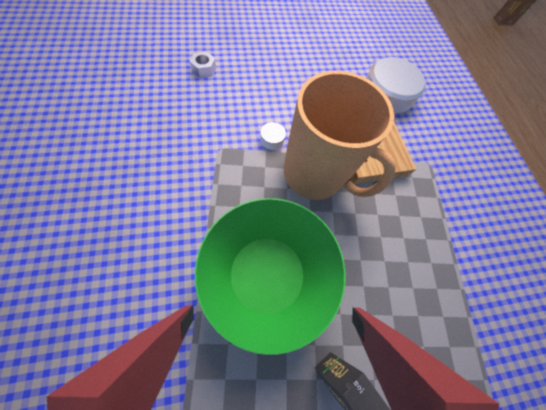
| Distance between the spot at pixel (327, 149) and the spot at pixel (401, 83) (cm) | 23.8 |
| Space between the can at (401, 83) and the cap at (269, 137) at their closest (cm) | 15.2 |
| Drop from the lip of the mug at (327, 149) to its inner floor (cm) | 11.1 |
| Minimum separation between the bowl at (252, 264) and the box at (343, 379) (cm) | 3.3 |
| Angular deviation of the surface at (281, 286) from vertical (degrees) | 90 |
